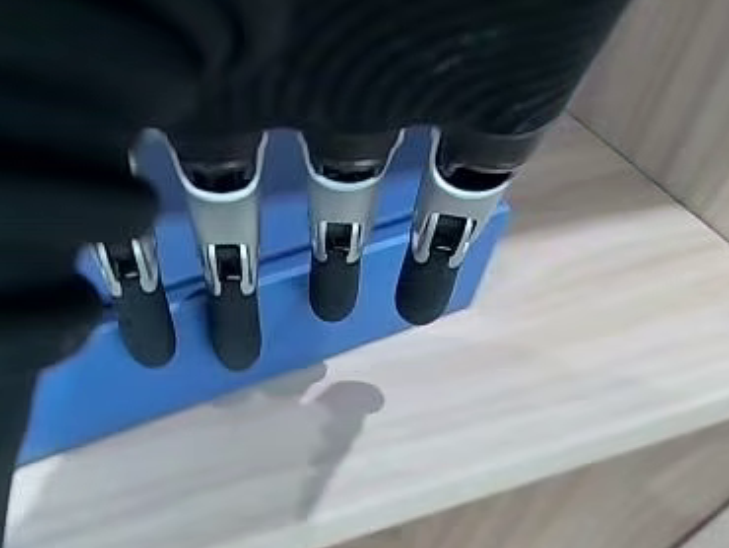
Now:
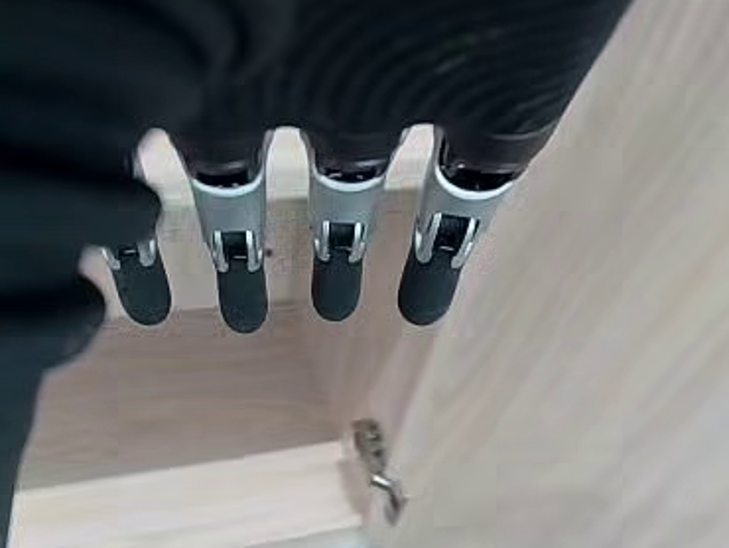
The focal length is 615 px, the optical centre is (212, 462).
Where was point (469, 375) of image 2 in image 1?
out of view
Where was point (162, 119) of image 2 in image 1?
on the gripper
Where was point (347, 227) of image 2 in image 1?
on the gripper
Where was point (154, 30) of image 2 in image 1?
on the gripper
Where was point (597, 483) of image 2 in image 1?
out of view
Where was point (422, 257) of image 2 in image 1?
on the gripper
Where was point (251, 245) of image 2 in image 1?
moved
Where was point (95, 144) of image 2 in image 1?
on the gripper
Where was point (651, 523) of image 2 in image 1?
out of view
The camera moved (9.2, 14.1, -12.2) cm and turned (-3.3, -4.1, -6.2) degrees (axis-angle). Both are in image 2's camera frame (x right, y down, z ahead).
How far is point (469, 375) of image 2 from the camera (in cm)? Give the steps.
Same point in image 1: out of view, so can't triangulate
Depth by eye ≈ 43.7 cm
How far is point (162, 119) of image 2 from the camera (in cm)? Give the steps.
Same point in image 1: it moves with the camera, so can't triangulate
Depth by eye ≈ 6.5 cm
